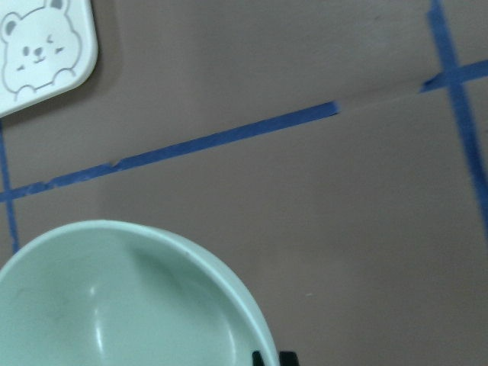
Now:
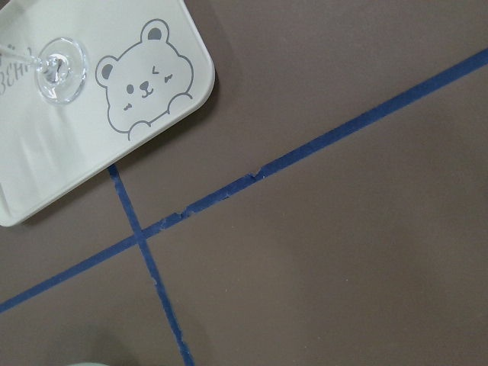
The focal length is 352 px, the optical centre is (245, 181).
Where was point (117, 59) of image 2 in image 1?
[21, 18]
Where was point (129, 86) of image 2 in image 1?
[25, 48]
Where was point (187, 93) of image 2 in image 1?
[71, 69]
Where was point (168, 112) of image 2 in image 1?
[52, 83]
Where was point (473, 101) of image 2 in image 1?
[304, 148]
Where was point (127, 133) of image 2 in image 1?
[15, 93]
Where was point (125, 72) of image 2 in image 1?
[25, 33]
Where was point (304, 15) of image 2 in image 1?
[187, 22]
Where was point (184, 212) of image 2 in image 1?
[49, 183]
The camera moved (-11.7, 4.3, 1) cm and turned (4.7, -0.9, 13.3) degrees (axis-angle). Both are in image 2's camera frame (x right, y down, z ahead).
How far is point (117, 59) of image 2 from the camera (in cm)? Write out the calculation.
In image 1: (21, 18)
Lens distortion: small
Without the rotation = (21, 18) rotated by (-4.7, 0.9, -13.3) degrees = (8, 105)
Parallax in x = 8 - 117 = -109 px
Pixels from centre = 8 - 245 = -237 px
Depth = (focal length * move right - pixels from centre * move ahead) / parallax = (352 * (-11.7) - (-237) * 1) / (-109) = (-4118.4 - (-237)) / (-109) = -3881.4 / (-109) = 35.6 cm
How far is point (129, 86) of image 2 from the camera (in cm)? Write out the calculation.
In image 1: (25, 48)
Lens distortion: small
Without the rotation = (25, 48) rotated by (-4.7, 0.9, -13.3) degrees = (16, 132)
Parallax in x = 16 - 129 = -113 px
Pixels from centre = 16 - 245 = -229 px
Depth = (focal length * move right - pixels from centre * move ahead) / parallax = (352 * (-11.7) - (-229) * 1) / (-113) = (-4118.4 - (-229)) / (-113) = -3889.4 / (-113) = 34.4 cm
